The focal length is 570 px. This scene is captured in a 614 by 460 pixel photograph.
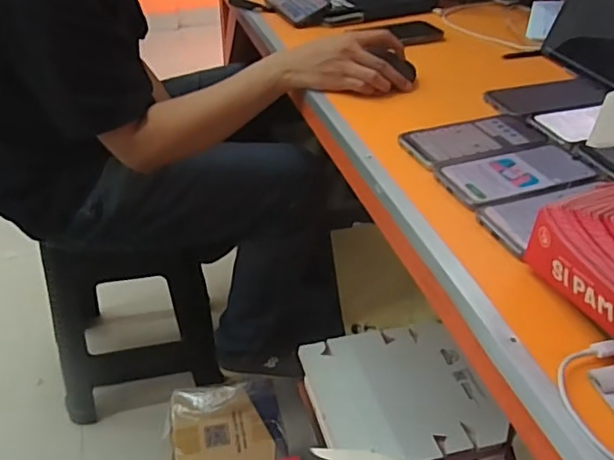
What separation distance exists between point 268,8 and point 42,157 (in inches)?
19.80

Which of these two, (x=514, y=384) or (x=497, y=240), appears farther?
(x=497, y=240)

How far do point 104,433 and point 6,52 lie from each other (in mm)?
904

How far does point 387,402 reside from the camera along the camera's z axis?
1.041 m

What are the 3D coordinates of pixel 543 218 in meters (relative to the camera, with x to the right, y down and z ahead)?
(0.190, -0.009, 0.459)

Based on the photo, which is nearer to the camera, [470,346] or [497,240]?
[470,346]

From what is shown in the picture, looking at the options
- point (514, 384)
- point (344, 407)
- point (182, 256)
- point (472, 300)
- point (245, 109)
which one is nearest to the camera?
point (514, 384)

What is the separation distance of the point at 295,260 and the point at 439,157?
53.2cm

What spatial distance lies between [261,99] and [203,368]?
71.5cm

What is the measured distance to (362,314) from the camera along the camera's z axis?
1226 millimetres

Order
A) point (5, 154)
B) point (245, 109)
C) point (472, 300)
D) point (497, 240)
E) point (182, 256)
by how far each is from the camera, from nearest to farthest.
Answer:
point (472, 300), point (497, 240), point (245, 109), point (5, 154), point (182, 256)

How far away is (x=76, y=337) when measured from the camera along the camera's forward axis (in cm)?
123.5

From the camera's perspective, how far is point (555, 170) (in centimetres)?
62.8

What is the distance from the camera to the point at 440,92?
2.639 ft

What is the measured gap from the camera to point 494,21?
3.568ft

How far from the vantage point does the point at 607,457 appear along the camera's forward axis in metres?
0.360

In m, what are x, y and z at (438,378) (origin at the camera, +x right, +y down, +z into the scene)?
(0.249, 0.280, 1.083)

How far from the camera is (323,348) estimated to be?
1.120 meters

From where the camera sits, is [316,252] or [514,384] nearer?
[514,384]

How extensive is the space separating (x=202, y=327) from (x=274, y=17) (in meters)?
0.674

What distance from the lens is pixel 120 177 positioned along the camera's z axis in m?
0.962

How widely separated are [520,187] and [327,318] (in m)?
0.697

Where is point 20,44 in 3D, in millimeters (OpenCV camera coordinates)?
(-403, -262, 807)
